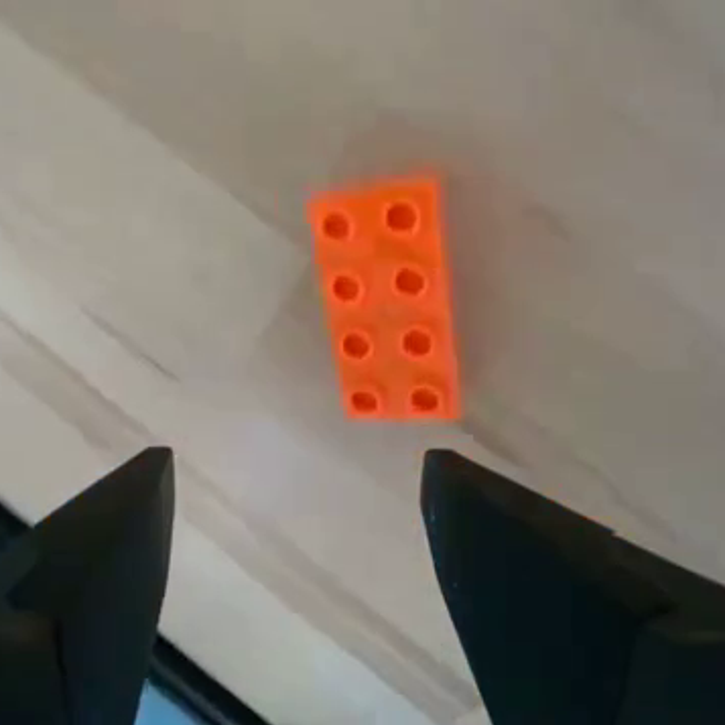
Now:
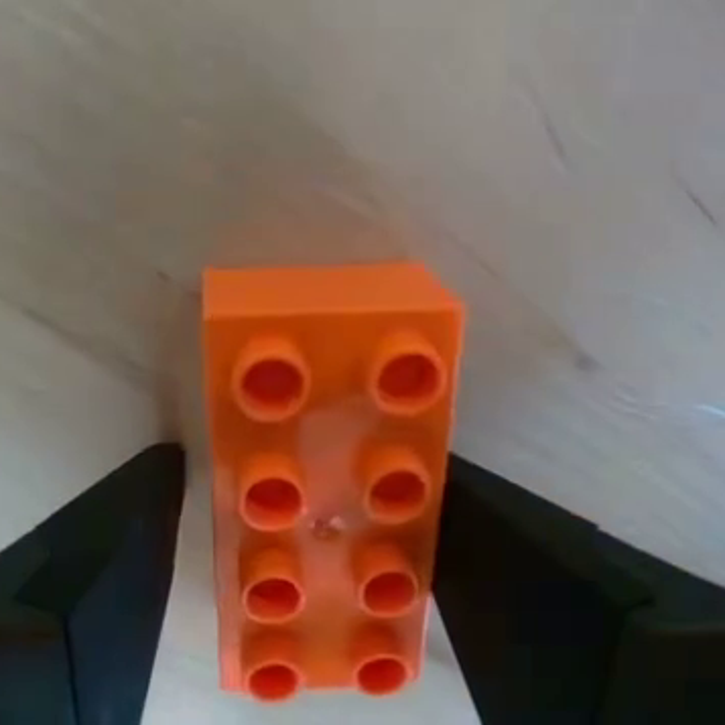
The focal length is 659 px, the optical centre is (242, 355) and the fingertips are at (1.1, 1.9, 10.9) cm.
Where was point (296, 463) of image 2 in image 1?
[354, 267]
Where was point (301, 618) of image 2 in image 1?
[371, 359]
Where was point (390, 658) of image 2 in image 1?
[428, 388]
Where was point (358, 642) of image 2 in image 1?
[407, 377]
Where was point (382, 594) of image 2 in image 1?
[413, 344]
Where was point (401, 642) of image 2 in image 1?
[432, 378]
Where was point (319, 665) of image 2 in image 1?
[387, 391]
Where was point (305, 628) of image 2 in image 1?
[375, 367]
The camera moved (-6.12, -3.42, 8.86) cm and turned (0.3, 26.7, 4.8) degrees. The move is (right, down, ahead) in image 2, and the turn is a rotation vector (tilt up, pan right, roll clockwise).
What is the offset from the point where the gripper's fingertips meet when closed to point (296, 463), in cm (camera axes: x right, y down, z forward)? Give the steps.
In image 1: (354, 267)
Lens distortion: small
Without the rotation = (354, 267) rotated by (-0.3, -26.7, -4.8) degrees = (32, 272)
Shift in x = 32 - 296 = -264 px
Pixels from centre = 32 - 242 = -210 px
Depth = (focal length × move right - pixels from centre × move ahead) / shift = (659 × (-6.12) - (-210) × 8.86) / (-264) = (-4033.08 - (-1860.6)) / (-264) = -2172.48 / (-264) = 8.2 cm
Right of the camera = (x - centre x) × depth / focal length = (296 - 242) × 8.2 / 659 = 0.7 cm
Down from the camera = (y - centre y) × depth / focal length = (463 - 355) × 8.2 / 659 = 1.3 cm
From the fingertips = (right, down, depth) - fingertips = (0.7, 1.3, 8.2) - (1.1, 1.9, 10.9) = (-0.4, -0.6, -2.7) cm
Between the fingers? maybe
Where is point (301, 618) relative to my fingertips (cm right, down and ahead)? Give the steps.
In image 1: (371, 359)
Lens distortion: small
Without the rotation = (371, 359) rotated by (-0.3, -26.7, -4.8) degrees = (58, 365)
Shift in y = 365 - 618 = -253 px
Pixels from centre = 365 - 355 = 10 px
Depth = (focal length × move down - pixels from centre × move ahead) / shift = (659 × (-3.42) - 10 × 8.86) / (-253) = (-2253.78 - 88.6) / (-253) = -2342.38 / (-253) = 9.3 cm
Right of the camera = (x - centre x) × depth / focal length = (301 - 242) × 9.3 / 659 = 0.8 cm
Down from the camera = (y - centre y) × depth / focal length = (618 - 355) × 9.3 / 659 = 3.7 cm
From the fingertips = (right, down, depth) - fingertips = (0.8, 3.7, 9.3) - (1.1, 1.9, 10.9) = (-0.3, 1.8, -1.6) cm
Between the fingers? maybe
